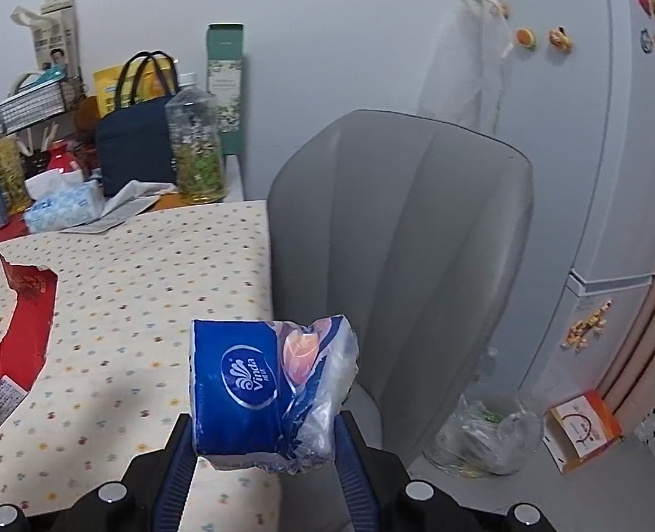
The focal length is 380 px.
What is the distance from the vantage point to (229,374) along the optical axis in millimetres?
111

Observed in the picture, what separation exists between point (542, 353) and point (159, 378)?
0.978 m

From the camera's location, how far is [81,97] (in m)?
0.799

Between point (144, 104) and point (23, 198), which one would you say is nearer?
point (144, 104)

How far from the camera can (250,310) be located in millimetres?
376

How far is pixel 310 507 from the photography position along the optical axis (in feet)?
1.507

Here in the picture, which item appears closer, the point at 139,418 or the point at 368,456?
the point at 368,456

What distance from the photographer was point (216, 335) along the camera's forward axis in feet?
0.396

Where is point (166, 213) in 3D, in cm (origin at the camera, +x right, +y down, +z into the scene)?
(-25.4, -9.1, 56.5)

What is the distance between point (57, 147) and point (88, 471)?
26.70 inches

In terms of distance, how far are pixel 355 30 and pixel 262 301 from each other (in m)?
0.873

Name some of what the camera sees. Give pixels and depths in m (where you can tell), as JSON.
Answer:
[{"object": "red wrapper", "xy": [26, 320], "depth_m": 0.152}, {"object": "white fridge", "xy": [589, 118]}, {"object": "grey chair", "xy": [398, 271], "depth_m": 0.581}, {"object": "blue tissue pack", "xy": [257, 388], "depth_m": 0.111}]

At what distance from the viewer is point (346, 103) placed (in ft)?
3.312

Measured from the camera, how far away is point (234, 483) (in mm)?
211

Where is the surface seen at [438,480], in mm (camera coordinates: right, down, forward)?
(339, 584, 914)

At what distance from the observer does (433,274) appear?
51.4cm

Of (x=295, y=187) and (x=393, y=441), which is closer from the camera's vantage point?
(x=393, y=441)

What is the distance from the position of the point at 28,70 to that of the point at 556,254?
1.489 metres
